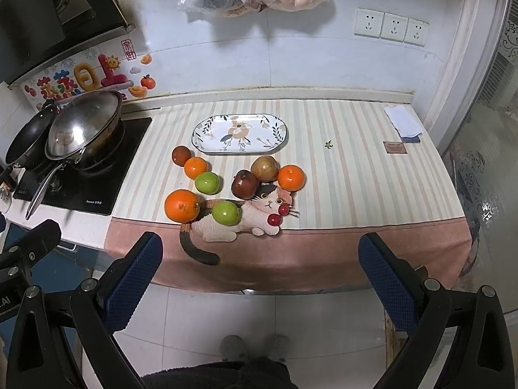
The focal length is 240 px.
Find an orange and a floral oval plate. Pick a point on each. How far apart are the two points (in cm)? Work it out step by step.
Orange: at (182, 205), depth ≈ 49.2 cm
Floral oval plate: at (247, 133), depth ≈ 70.0 cm
Gap across the image ≈ 22.8 cm
Depth gap = 70.0 - 49.2 = 20.8 cm
Distance = sqrt(gap across the image^2 + depth gap^2) = sqrt(22.8^2 + 20.8^2) = 30.9 cm
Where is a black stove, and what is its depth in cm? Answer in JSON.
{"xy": [91, 188], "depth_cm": 61.2}
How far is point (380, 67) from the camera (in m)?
0.683
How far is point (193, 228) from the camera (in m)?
0.526
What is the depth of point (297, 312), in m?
1.025
